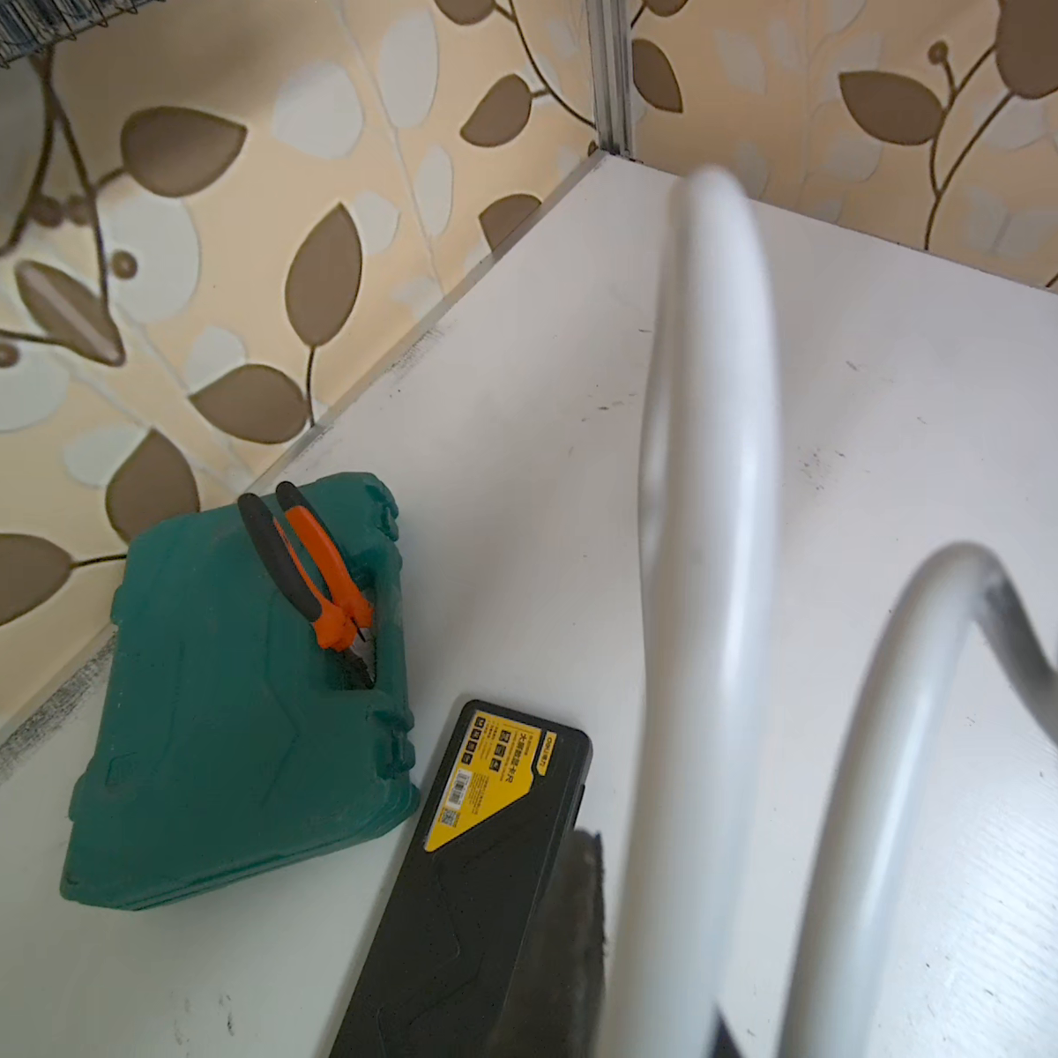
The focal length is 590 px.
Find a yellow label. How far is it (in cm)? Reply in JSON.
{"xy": [489, 780], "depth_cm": 36.2}
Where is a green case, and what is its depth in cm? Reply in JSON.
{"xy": [249, 769], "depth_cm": 34.7}
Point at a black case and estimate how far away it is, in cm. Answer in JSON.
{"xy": [425, 1004], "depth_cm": 31.0}
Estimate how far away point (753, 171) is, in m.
0.720
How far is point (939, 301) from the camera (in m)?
0.562
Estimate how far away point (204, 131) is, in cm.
41.0
